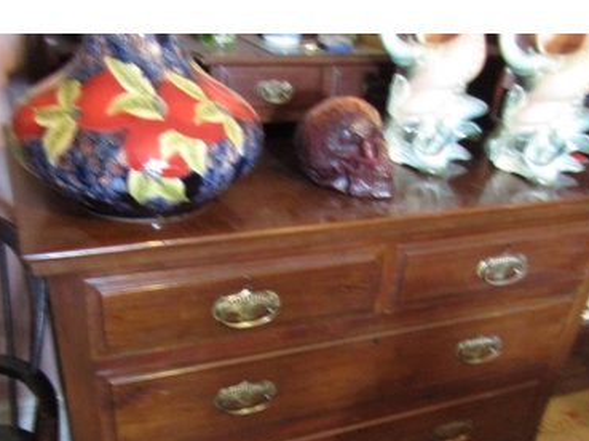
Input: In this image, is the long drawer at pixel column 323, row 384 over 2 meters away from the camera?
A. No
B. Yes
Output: A
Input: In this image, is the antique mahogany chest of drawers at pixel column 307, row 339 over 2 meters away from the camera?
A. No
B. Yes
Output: A
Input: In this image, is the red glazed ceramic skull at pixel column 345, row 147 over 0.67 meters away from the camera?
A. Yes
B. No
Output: A
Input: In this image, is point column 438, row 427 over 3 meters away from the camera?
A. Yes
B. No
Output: B
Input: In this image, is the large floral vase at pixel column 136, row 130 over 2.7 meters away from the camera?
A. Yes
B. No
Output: B
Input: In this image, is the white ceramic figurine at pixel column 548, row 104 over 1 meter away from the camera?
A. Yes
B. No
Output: A
